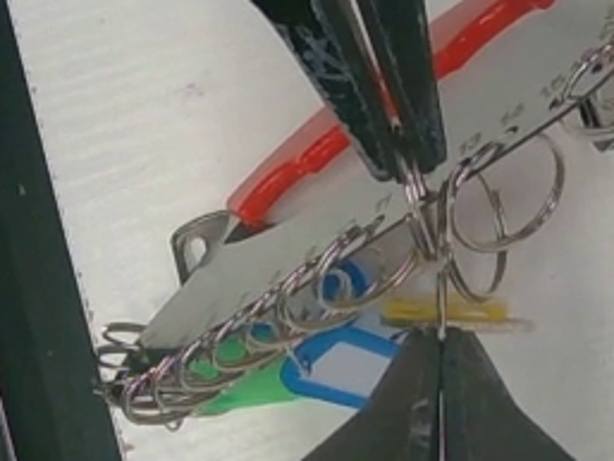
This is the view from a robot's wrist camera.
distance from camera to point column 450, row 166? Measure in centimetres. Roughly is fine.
15
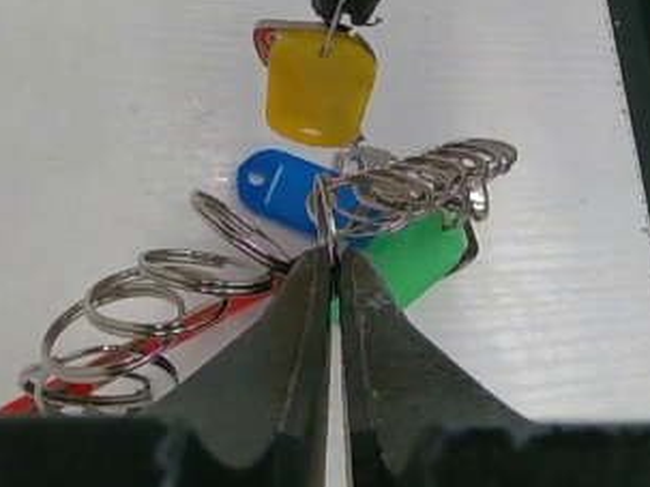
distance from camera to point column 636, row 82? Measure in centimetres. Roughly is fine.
30
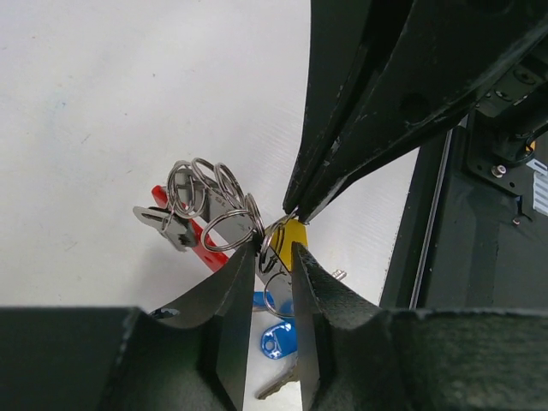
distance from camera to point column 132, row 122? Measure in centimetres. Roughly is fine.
27
